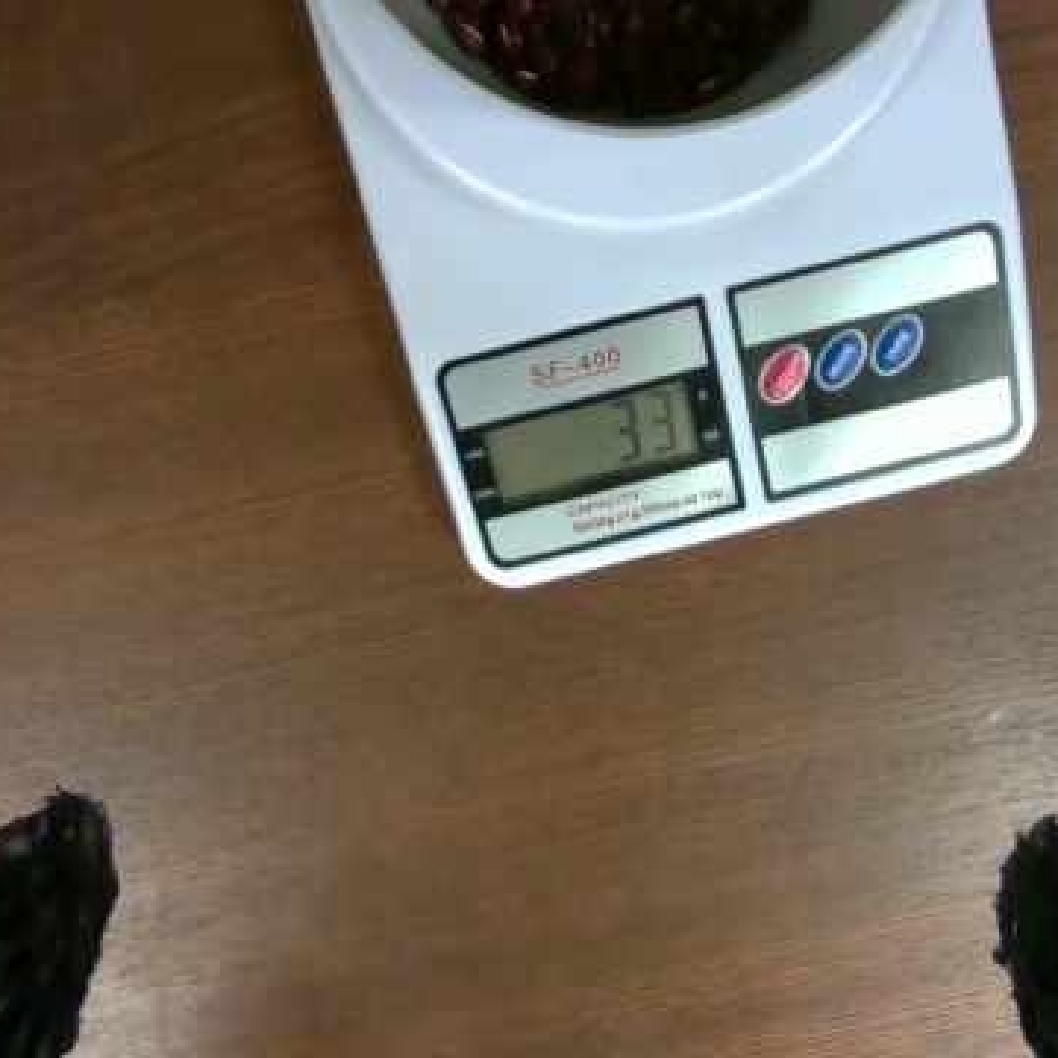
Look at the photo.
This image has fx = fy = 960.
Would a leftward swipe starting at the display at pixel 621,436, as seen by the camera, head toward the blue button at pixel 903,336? no
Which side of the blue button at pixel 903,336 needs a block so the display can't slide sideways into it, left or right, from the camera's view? left
